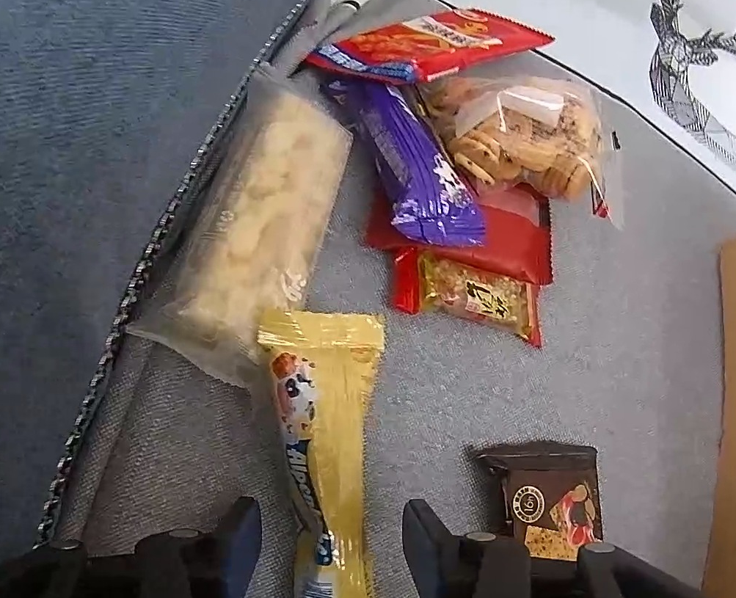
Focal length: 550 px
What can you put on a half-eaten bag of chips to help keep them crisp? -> A bag clip.
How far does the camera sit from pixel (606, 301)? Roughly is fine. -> 10 inches
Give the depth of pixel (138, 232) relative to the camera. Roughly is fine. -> 5 inches
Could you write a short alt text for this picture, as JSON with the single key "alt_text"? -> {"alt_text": "Assorted wrapped snacks lying on grey fabric, with dark gripper fingers at the bottom edge"}
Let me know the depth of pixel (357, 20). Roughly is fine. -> 11 inches
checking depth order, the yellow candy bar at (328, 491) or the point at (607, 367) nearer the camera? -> The yellow candy bar
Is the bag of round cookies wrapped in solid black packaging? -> No, the cookies are in a clear bag.
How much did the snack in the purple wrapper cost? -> Can't tell from the photo.
